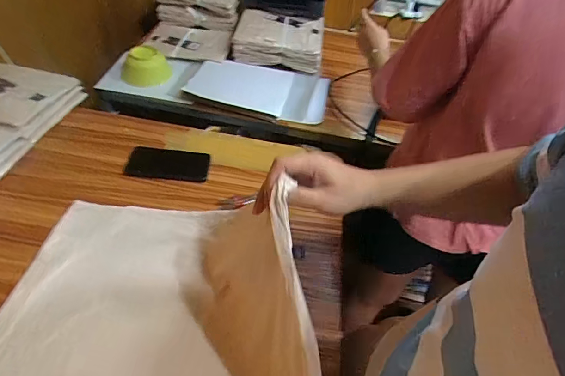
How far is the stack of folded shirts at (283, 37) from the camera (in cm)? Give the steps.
Edges: (231, 37), (322, 48)
Physical size across the line of sight ~ 28.5 cm
Size in the image = sqrt((322 - 231)**2 + (48 - 37)**2) = 92 px
Focal length ~ 360 px
Distance = focal length * physical size / size in the image = 360 * 28.5 / 92 = 111.5 cm
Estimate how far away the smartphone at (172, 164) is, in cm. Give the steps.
Edges: (127, 161), (208, 170)
Physical size across the line of sight ~ 17.4 cm
Size in the image = sqrt((208 - 127)**2 + (170 - 161)**2) = 81 px
Distance = focal length * physical size / size in the image = 360 * 17.4 / 81 = 77.3 cm
